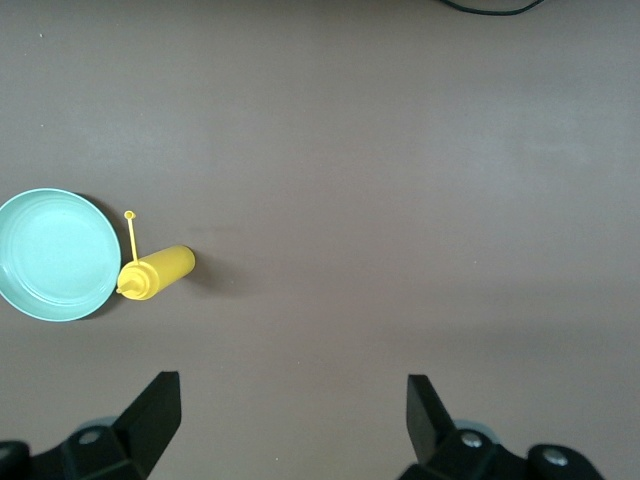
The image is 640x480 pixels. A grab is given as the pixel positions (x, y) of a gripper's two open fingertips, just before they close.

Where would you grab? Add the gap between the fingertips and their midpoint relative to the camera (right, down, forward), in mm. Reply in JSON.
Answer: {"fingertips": [[136, 239], [142, 306]], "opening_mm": 80, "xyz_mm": [-215, 37, 452]}

